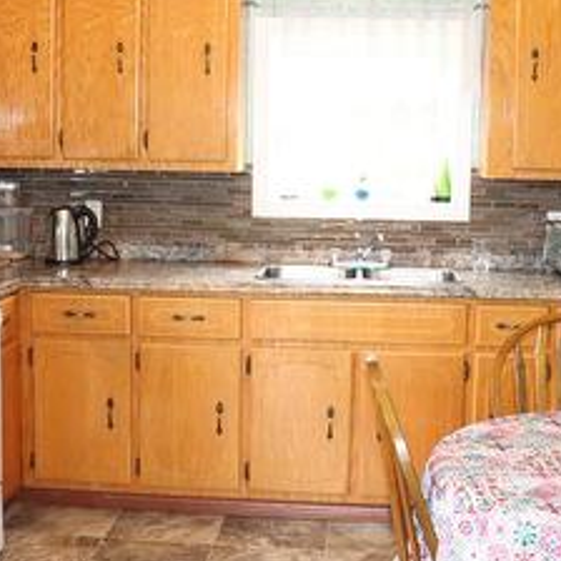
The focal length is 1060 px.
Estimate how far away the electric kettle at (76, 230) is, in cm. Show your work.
Edges: (72, 203), (72, 263)
Physical size ≈ 24.4 cm
Size in pixels = 263 - 203 = 60 px
Distance = focal length × physical size / size in pixels = 1060 × 24.4 / 60 = 431.1 cm
